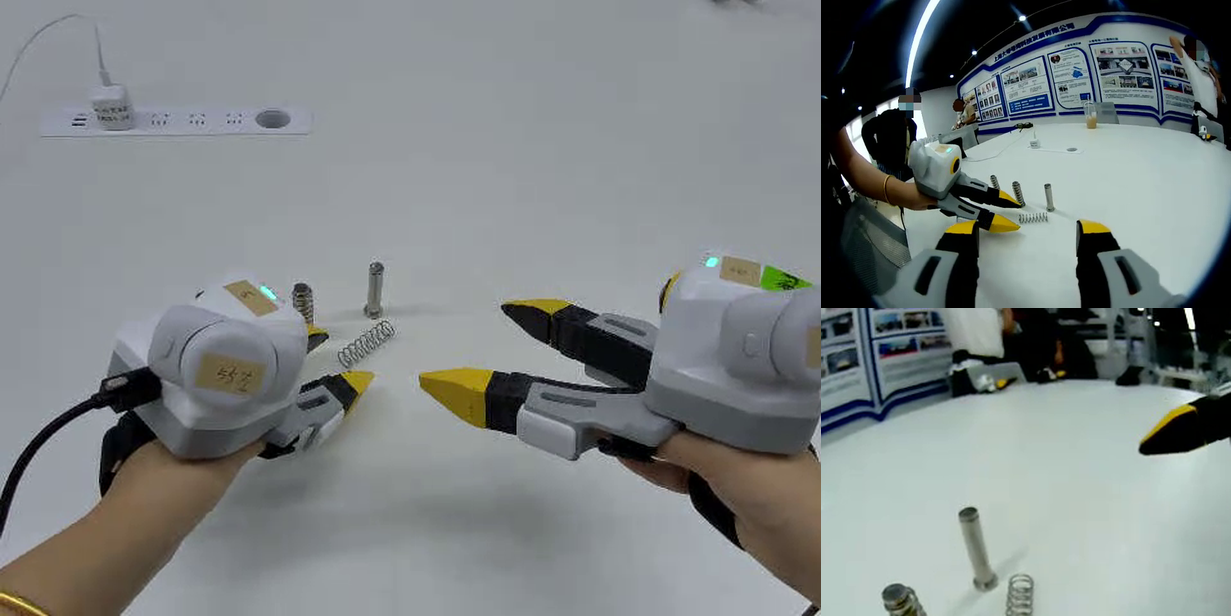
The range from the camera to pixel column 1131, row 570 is 0.162 metres.
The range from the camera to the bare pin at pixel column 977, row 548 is 0.147 metres.
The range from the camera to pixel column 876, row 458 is 0.470 metres.
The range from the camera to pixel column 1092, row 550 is 0.186 metres.
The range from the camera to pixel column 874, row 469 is 0.410 metres.
